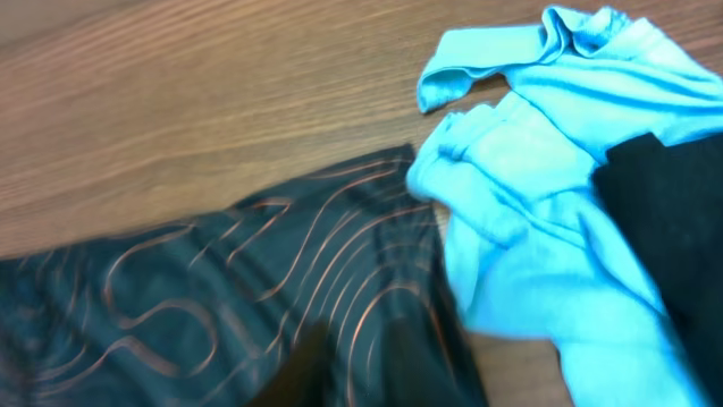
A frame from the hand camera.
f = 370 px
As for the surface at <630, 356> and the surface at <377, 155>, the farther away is the surface at <377, 155>.
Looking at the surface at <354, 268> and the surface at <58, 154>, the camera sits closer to the surface at <354, 268>.
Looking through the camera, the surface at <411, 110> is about 237 millimeters away.
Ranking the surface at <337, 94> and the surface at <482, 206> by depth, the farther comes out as the surface at <337, 94>.
